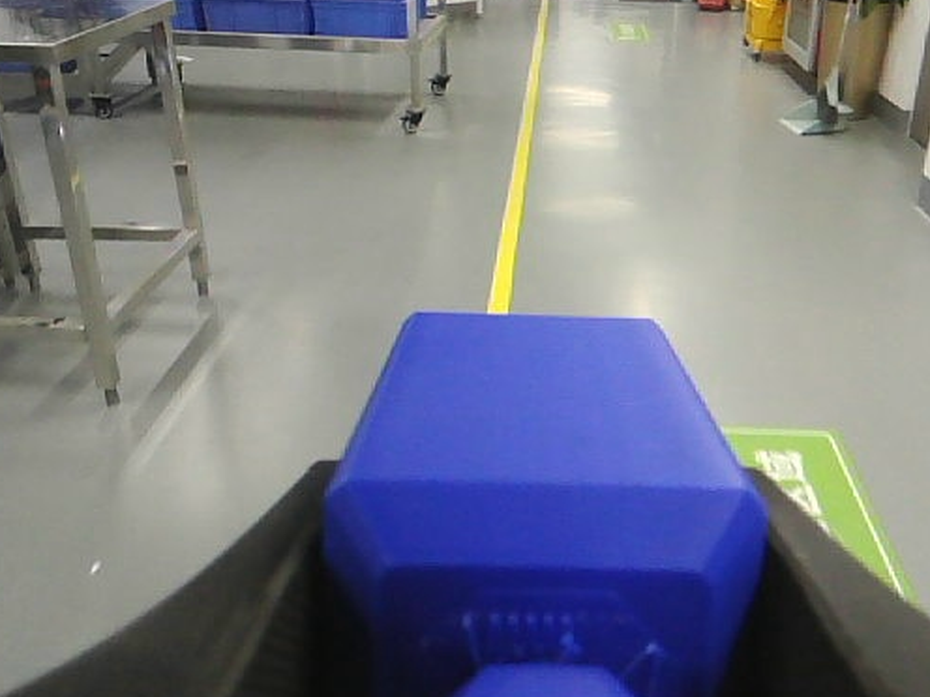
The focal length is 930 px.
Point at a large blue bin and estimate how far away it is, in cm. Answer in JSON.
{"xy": [540, 499], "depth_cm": 9.3}
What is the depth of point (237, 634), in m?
0.078
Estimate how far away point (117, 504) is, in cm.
173.4
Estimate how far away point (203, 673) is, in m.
0.071
